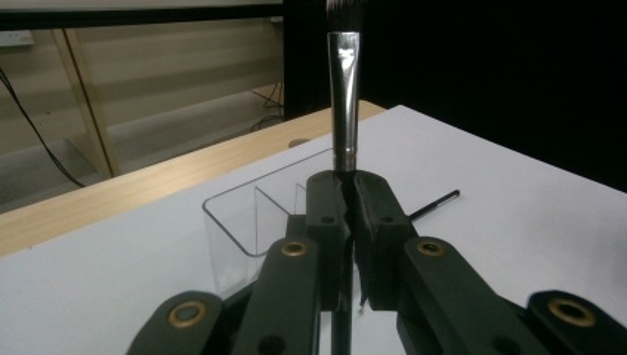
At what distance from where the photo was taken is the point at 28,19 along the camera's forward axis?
2.322 ft

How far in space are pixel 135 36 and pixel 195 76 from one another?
302 mm

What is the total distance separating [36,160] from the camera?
138.7cm

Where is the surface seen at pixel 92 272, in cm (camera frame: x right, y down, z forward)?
(-18.7, 8.0, 26.8)

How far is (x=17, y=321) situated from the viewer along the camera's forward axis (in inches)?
9.09

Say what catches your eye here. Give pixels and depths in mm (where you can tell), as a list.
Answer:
- organizer [252,222]: 236 mm
- brush [343,95]

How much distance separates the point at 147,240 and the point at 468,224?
0.342 meters

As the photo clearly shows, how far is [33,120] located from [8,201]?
0.365 meters

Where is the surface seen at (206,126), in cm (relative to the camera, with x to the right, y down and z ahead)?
(-61.5, -29.2, 182.7)

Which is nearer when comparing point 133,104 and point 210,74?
point 133,104

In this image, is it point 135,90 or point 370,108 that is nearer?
point 370,108

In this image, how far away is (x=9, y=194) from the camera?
1231mm

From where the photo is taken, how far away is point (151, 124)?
175.1cm

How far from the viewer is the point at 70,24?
2.489ft

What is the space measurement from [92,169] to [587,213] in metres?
1.701

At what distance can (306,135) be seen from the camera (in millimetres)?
549

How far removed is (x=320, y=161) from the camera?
0.272 meters

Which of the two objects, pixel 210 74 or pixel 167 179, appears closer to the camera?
pixel 167 179
